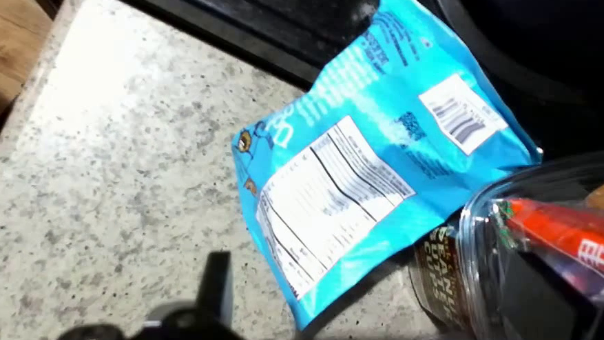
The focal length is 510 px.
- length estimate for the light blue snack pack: 6.0 inches.
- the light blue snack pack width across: 4.0 inches.
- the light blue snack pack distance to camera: 10.8 inches.
